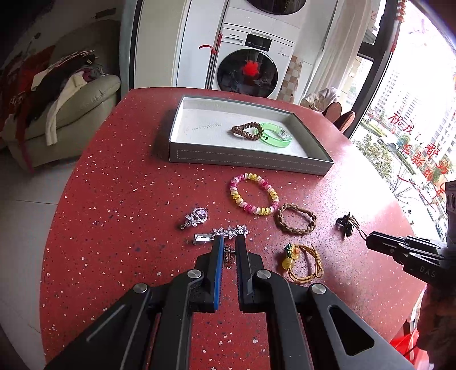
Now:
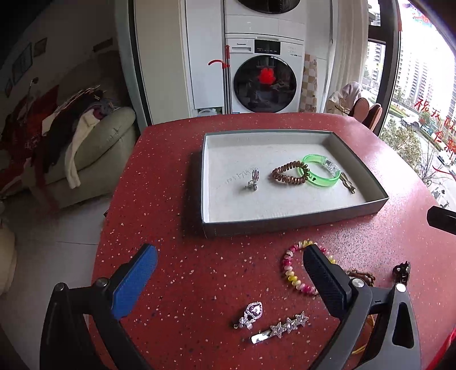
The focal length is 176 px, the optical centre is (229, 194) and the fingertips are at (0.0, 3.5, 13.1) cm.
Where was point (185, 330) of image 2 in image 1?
[137, 229]
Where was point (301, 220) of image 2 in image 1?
[248, 157]
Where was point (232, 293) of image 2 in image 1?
[183, 201]
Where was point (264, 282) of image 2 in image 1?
[212, 197]
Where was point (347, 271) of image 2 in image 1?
[287, 204]
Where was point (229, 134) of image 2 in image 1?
[203, 98]
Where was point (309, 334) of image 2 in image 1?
[249, 248]
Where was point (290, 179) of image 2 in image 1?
[246, 133]
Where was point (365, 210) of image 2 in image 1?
[308, 164]
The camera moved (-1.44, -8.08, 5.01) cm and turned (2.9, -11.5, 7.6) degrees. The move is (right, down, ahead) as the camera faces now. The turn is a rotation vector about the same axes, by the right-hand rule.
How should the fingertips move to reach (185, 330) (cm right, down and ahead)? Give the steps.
Match in image 1: (137, 229)
Lens distortion: too large to triangulate
Depth by eye ≈ 13.6 cm
Right of the camera ≈ -4.5 cm
Down from the camera ≈ 13.8 cm
Offset = (right, down, depth) - fingertips = (-4.5, 13.8, 13.6) - (0.0, 3.5, 13.1) = (-4.5, 10.3, 0.5) cm
Is that point where the fingertips would close? no
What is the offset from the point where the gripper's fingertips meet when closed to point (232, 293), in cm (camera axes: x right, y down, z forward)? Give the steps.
Match in image 1: (183, 201)
Lens distortion: too large to triangulate
Depth by eye ≈ 16.5 cm
Right of the camera ≈ 0.3 cm
Down from the camera ≈ 10.4 cm
Offset = (right, down, depth) - fingertips = (0.3, 10.4, 16.5) - (0.0, 3.5, 13.1) = (0.3, 6.9, 3.4) cm
Is that point where the fingertips would close? no
